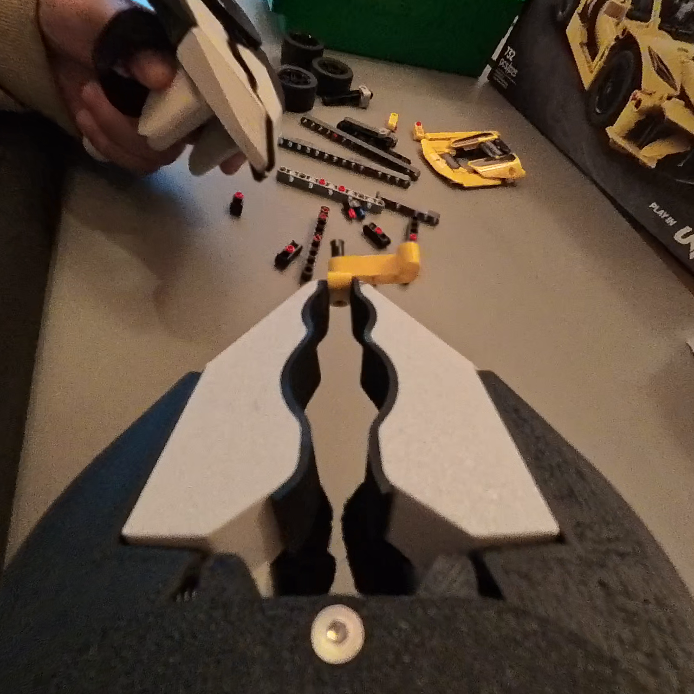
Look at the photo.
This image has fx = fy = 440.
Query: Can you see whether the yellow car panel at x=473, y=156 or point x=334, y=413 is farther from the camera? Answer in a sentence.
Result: The more distant is the yellow car panel at x=473, y=156.
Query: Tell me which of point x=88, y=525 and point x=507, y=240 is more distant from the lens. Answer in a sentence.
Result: The more distant is point x=507, y=240.
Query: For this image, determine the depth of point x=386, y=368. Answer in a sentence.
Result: It's about 9.8 cm away.
